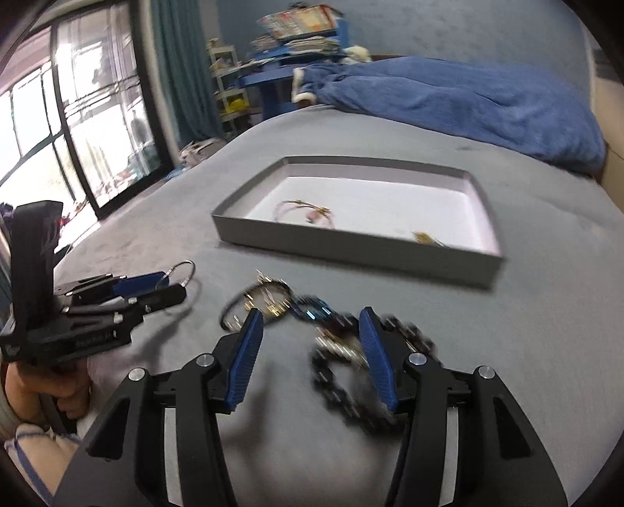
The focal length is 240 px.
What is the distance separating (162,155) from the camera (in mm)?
1702

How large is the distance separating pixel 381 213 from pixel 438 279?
0.371ft

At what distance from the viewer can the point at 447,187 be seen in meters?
0.294

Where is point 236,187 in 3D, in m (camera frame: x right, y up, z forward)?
(-0.123, 0.115, 0.382)

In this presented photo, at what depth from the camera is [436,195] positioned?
287 mm

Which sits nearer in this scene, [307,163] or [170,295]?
[170,295]

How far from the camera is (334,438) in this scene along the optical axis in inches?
4.19

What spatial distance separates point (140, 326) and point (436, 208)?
1.156ft

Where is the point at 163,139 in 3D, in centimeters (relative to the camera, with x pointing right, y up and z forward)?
(-127.1, 101.6, 164.4)

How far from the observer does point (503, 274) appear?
17.7 cm

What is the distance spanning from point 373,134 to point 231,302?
23.27 inches

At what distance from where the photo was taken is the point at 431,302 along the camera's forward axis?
6.72 inches

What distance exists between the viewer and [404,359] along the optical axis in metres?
0.077

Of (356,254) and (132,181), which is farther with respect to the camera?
(132,181)

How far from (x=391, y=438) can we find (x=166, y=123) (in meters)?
2.243

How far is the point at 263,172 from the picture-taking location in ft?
1.078

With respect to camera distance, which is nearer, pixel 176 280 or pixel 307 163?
pixel 176 280
